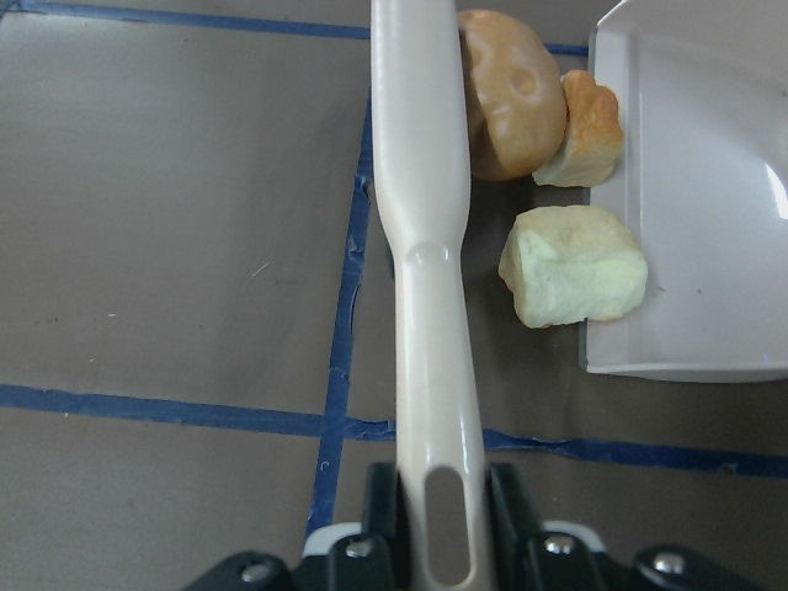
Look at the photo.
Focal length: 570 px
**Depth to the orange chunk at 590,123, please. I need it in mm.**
272

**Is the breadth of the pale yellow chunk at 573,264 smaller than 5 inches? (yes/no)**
yes

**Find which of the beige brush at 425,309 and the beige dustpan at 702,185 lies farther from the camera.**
beige dustpan

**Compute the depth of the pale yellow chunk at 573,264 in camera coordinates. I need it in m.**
0.244

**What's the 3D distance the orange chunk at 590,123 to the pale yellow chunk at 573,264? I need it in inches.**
3.0

